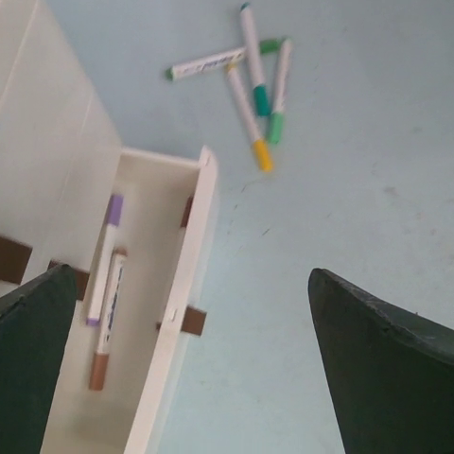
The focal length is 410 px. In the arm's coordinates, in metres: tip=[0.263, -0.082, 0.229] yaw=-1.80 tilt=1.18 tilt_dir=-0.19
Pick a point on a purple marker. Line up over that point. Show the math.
Purple marker: pixel (115, 222)
Going straight down, the gripper lands at: (218, 322)
Error right in the picture ≈ -0.093 m
Error up in the picture ≈ 0.090 m
Picture right, in the arm's axes = (cos(yaw), sin(yaw)) = (cos(-1.80), sin(-1.80)) = (-0.227, -0.974)
Picture up, in the arm's axes = (-sin(yaw), cos(yaw)) = (0.974, -0.227)
Move = error right × picture right + error up × picture up = -0.093 × (-0.227, -0.974) + 0.090 × (0.974, -0.227) = (0.109, 0.070) m
New position = tip + move = (0.263, -0.082) + (0.109, 0.070) = (0.372, -0.012) m
Distance to move = √(0.109² + 0.070²) = 0.130 m
Lined up before moving (within 0.02 m)? 0.130 ≥ 0.02, so no
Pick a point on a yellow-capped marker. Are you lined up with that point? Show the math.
Yellow-capped marker: pixel (235, 79)
Going straight down, the gripper lands at: (218, 322)
Error right in the picture ≈ 0.024 m
Error up in the picture ≈ 0.245 m
Picture right, in the arm's axes = (cos(yaw), sin(yaw)) = (cos(-1.80), sin(-1.80)) = (-0.227, -0.974)
Picture up, in the arm's axes = (-sin(yaw), cos(yaw)) = (0.974, -0.227)
Move = error right × picture right + error up × picture up = 0.024 × (-0.227, -0.974) + 0.245 × (0.974, -0.227) = (0.233, -0.079) m
New position = tip + move = (0.263, -0.082) + (0.233, -0.079) = (0.496, -0.161) m
Distance to move = √(0.233² + (-0.079)²) = 0.246 m
Lined up (within 0.02 m)? 0.246 ≥ 0.02, so no
